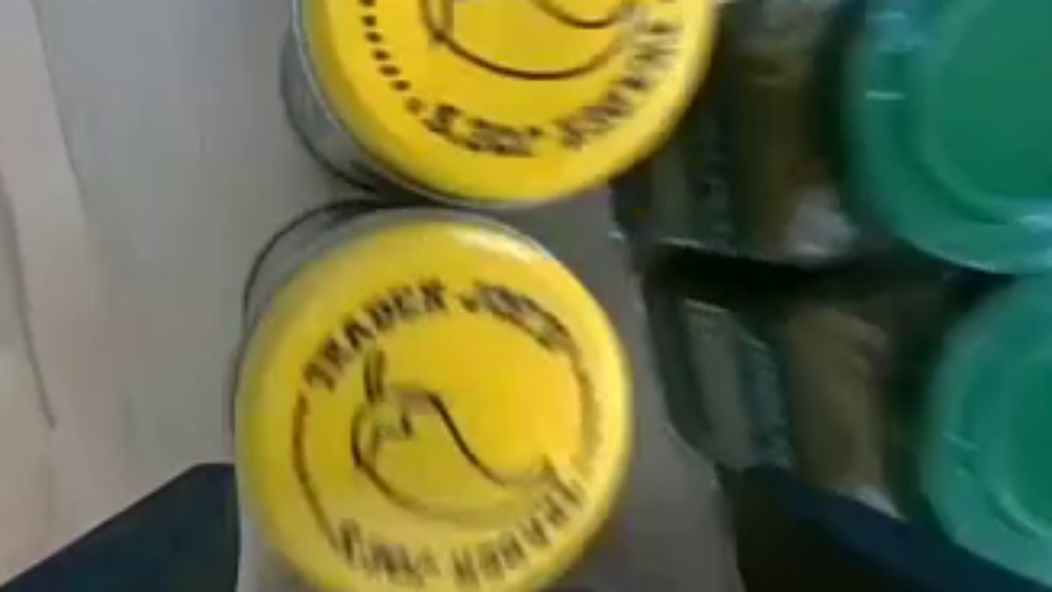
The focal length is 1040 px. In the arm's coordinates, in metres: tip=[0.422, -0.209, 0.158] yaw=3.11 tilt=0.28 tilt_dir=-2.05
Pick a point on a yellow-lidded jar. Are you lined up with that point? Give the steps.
Yellow-lidded jar: pixel (435, 416)
Where the gripper would land: (472, 476)
Gap right in the image: about -0.004 m
Gap up in the image: about 0.007 m
Image right, in the arm's axes = (cos(yaw), sin(yaw)) = (cos(3.11), sin(3.11)) = (-1.000, 0.032)
Image up, in the arm's axes = (-sin(yaw), cos(yaw)) = (-0.032, -1.000)
Move = gap right * image right + gap up * image up = -0.004 * (-1.000, 0.032) + 0.007 * (-0.032, -1.000) = (0.004, -0.007) m
Target = tip + move = (0.422, -0.209) + (0.004, -0.007) = (0.426, -0.216) m
Length of the move = sqrt(0.004^2 + (-0.007)^2) = 0.008 m
Lined up (within 0.02 m)? 0.008 < 0.02, so yes
